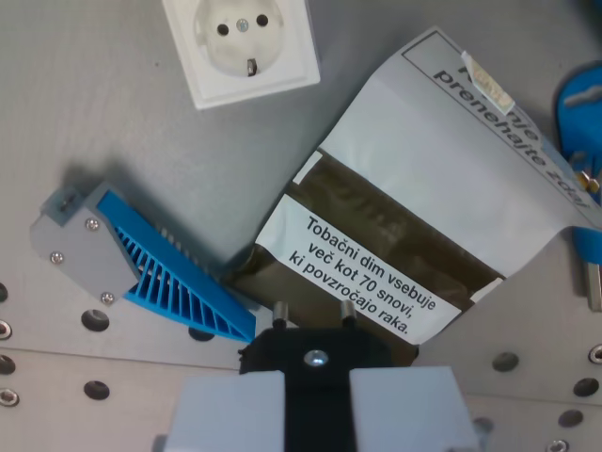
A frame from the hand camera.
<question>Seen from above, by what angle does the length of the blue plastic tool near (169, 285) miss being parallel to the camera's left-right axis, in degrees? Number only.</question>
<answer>48</answer>
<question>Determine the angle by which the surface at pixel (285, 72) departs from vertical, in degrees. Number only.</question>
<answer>87</answer>
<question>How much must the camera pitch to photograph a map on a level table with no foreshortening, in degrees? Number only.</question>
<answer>26</answer>
